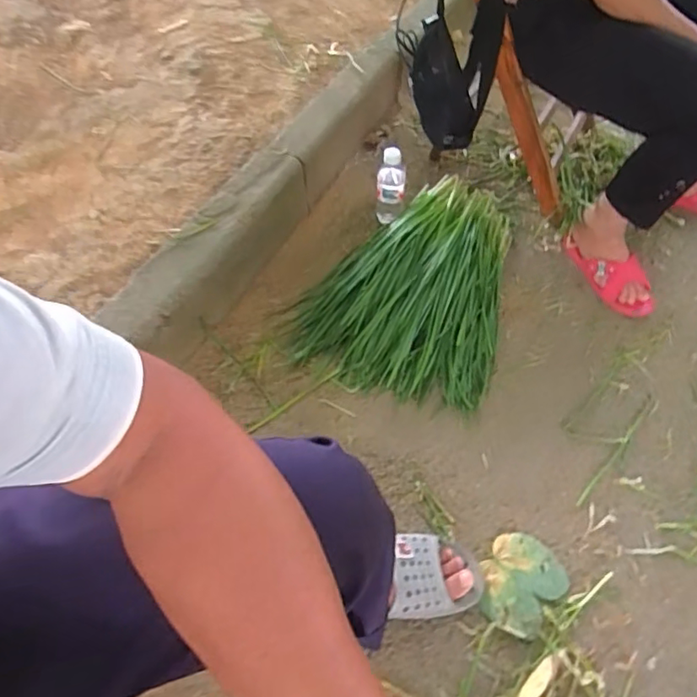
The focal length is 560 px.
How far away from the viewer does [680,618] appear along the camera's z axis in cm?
74.3

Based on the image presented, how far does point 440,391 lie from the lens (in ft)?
3.083

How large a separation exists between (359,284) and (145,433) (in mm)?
734

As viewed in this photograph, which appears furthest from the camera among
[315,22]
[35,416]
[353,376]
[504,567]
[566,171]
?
[315,22]

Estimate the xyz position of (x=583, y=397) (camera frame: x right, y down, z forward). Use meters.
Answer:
(0.405, 0.082, 0.935)

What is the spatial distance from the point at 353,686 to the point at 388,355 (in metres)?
0.723

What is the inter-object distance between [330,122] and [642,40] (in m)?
0.600

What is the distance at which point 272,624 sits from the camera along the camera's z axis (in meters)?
0.268

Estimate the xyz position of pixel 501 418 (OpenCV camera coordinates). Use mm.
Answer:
(256, 115, 920)

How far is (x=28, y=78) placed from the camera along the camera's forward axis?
4.133 ft

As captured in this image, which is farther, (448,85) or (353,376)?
(448,85)

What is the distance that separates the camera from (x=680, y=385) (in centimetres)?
94.2

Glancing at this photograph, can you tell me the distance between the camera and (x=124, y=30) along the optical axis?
140.9cm

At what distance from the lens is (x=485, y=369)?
965mm

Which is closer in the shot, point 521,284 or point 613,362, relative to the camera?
point 613,362

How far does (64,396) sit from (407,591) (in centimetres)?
57.6

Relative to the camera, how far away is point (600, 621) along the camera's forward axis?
2.446 ft

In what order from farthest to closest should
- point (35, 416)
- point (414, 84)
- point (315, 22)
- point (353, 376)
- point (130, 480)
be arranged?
point (315, 22), point (414, 84), point (353, 376), point (130, 480), point (35, 416)

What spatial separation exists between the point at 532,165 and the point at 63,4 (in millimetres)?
1264

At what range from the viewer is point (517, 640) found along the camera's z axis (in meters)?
0.734

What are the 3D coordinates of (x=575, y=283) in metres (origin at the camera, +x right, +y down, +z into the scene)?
(0.451, -0.131, 1.067)

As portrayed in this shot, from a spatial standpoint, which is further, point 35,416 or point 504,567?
point 504,567

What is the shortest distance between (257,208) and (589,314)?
2.119 ft
